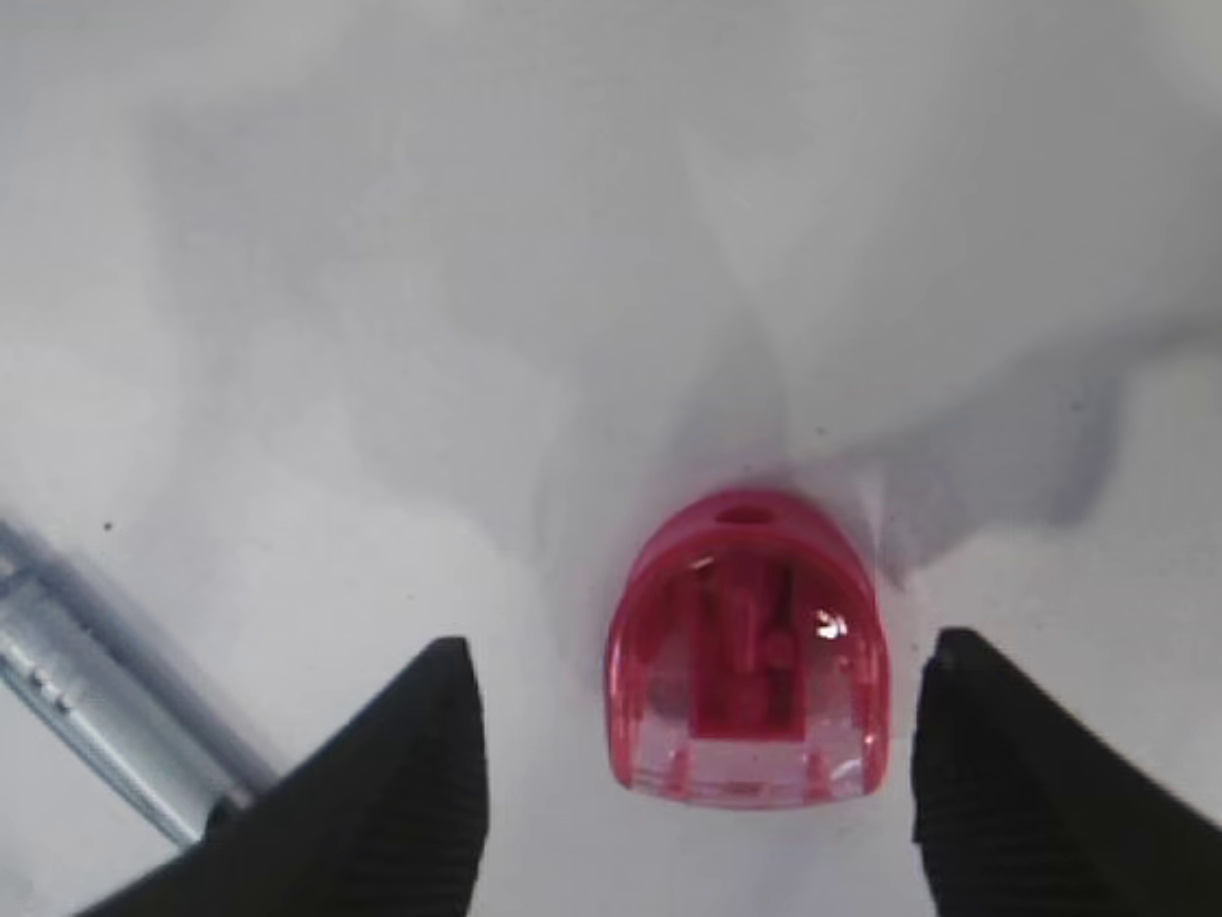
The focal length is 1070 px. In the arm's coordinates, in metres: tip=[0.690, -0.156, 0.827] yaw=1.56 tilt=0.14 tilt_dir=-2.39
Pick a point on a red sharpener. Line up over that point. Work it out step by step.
Red sharpener: pixel (745, 649)
Going straight down, the gripper lands at: (700, 609)
Offset right in the picture ≈ 0.006 m
Offset up in the picture ≈ -0.005 m
Picture right, in the arm's axes = (cos(yaw), sin(yaw)) = (cos(1.56), sin(1.56)) = (0.011, 1.000)
Picture up, in the arm's axes = (-sin(yaw), cos(yaw)) = (-1.000, 0.011)
Move = offset right × picture right + offset up × picture up = 0.006 × (0.011, 1.000) + (-0.005) × (-1.000, 0.011) = (0.005, 0.006) m
Target = tip + move = (0.690, -0.156) + (0.005, 0.006) = (0.695, -0.150) m
Distance to move = √(0.005² + 0.006²) = 0.008 m
Already lined up (within 0.02 m)? 0.008 < 0.02, so yes
